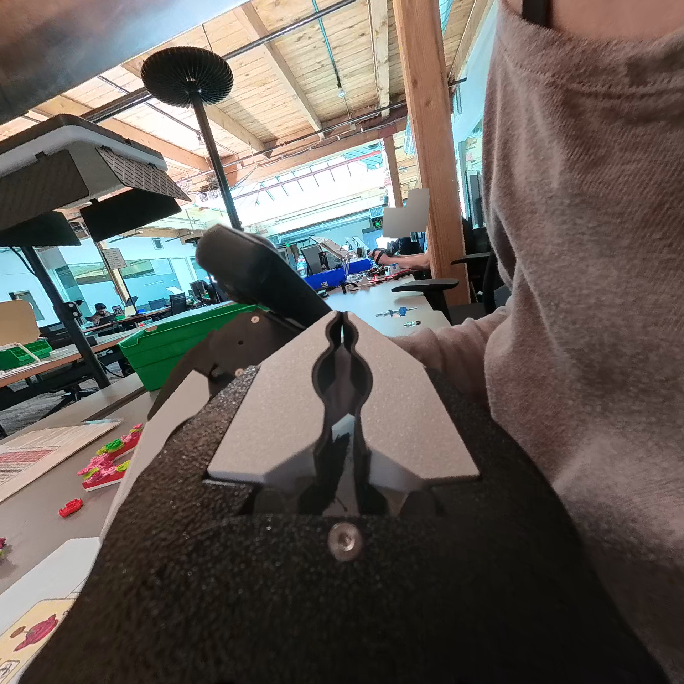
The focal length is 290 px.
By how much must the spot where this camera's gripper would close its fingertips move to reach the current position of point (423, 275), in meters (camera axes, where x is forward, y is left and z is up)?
(1.637, -0.505, 0.397)

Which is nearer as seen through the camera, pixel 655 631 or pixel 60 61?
pixel 655 631

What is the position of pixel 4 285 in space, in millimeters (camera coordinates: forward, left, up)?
(4887, 5755, 962)

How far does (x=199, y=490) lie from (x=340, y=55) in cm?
542.9

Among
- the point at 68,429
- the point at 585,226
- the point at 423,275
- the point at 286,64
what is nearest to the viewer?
the point at 585,226

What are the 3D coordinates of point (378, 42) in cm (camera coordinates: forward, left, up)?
(337.8, -42.6, 352.9)

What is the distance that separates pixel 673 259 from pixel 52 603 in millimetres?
331

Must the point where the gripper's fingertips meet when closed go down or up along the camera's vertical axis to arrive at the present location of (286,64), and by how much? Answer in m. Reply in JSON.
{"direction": "up", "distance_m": 3.598}

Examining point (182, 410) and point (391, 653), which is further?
point (182, 410)

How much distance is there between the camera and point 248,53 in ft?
11.250

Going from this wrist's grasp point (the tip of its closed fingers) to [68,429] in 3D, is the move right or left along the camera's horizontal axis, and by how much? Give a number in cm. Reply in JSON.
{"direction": "left", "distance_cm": 42.4}

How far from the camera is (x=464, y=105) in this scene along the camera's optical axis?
4615mm

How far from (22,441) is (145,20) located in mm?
2447

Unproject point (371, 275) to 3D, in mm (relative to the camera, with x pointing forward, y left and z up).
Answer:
(1920, -199, 445)

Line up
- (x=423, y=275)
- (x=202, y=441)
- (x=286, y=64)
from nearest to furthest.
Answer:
1. (x=202, y=441)
2. (x=423, y=275)
3. (x=286, y=64)

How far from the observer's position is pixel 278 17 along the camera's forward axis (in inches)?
120.69

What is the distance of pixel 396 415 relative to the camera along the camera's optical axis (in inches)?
3.09

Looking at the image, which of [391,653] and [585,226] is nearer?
[391,653]

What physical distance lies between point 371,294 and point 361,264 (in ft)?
5.080

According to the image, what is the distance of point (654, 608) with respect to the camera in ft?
0.317

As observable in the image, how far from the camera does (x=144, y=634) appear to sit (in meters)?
0.040

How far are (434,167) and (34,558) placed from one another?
1808mm

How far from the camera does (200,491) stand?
6.1cm

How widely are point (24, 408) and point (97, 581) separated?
568.6 cm

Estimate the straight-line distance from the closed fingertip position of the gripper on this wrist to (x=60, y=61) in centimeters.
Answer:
298.9

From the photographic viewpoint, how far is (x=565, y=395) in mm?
126

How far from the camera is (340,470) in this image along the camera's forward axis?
0.224m
